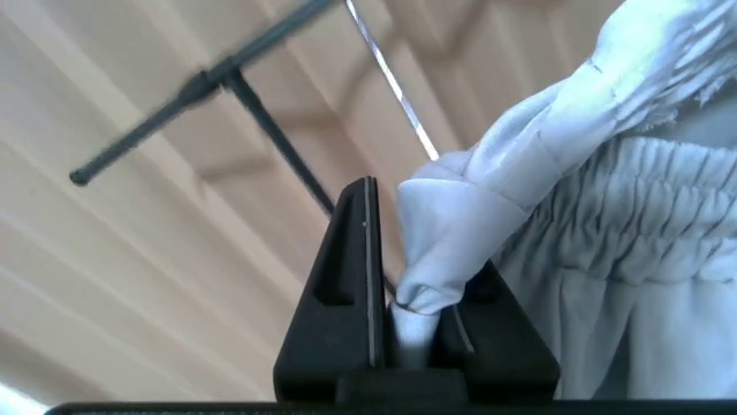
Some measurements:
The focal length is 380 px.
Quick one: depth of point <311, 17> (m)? Around 0.475 m.
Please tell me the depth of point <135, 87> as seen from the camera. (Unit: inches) Roughly 25.9 in from the viewpoint.
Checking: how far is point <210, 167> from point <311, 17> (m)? Around 0.409 m.
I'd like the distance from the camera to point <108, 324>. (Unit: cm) It's roughly 96.3 cm from the lens.
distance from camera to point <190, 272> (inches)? Somewhere near 36.1 in.
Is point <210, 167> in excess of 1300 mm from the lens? no
